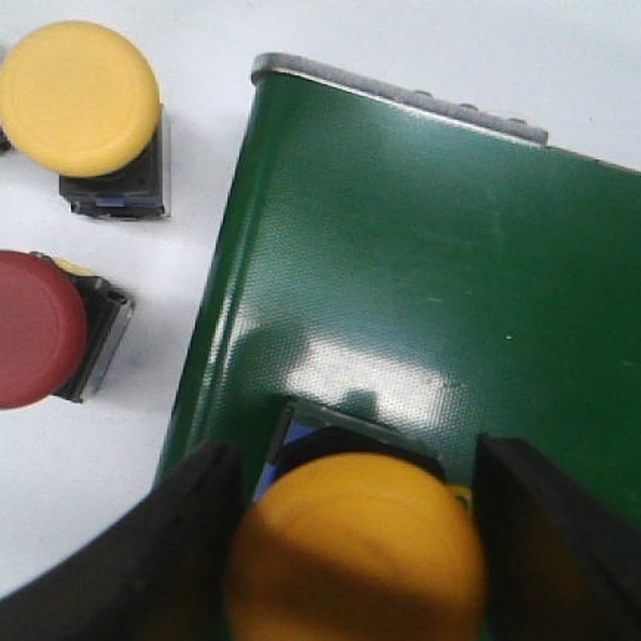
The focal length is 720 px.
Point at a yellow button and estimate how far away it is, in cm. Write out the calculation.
Position in the image: (76, 87)
Edge pixels: (20, 41), (135, 156)
Apparent span = sqrt((135 - 20)^2 + (156 - 41)^2) = 163 px
Real span: about 3.8 cm
Depth = focal length * real span / apparent span = 720 * 3.8 / 163 = 16.8 cm
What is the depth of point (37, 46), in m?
0.179
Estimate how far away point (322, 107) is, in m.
0.192
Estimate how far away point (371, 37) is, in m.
0.266
